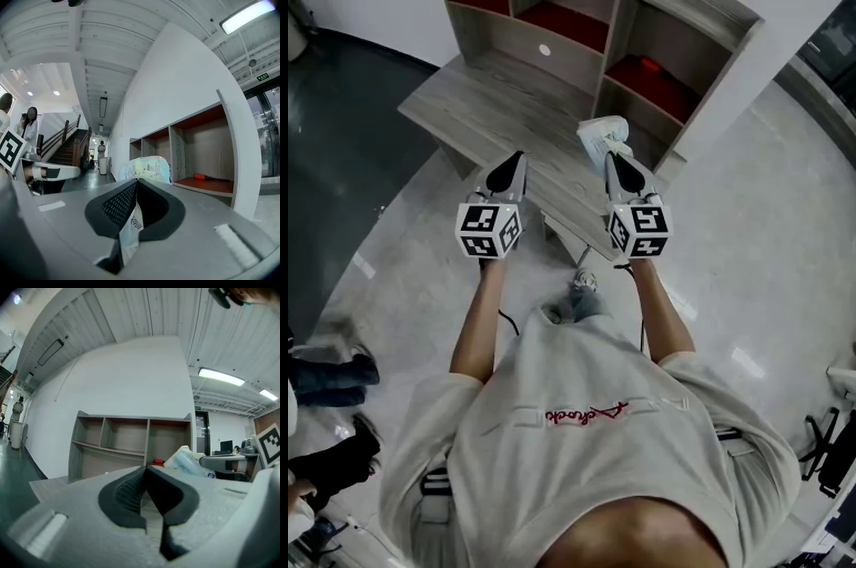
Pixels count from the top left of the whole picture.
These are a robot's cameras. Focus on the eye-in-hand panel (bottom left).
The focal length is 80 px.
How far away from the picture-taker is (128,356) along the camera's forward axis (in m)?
0.867

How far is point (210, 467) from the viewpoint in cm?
13.4

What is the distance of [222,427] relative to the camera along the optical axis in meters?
2.608

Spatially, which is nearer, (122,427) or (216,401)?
(122,427)

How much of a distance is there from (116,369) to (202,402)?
11.268 feet

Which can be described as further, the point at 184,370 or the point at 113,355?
the point at 113,355

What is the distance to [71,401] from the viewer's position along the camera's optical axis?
888 millimetres

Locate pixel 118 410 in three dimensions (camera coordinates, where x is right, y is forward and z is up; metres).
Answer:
(-0.185, 0.690, 0.147)

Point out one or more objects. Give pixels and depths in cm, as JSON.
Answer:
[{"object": "pack", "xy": [186, 459], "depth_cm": 17.5}]

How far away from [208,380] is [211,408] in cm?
145.1

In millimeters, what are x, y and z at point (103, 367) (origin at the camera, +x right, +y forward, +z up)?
(-485, 906, 791)

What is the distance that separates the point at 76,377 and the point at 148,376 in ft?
3.822

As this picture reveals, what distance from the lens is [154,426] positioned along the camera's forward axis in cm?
60.1

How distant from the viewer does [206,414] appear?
9.704 feet

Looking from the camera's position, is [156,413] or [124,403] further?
[124,403]

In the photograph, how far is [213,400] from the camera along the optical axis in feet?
7.971

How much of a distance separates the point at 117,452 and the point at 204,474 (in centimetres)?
57.4

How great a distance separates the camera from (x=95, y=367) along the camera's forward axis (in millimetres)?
958
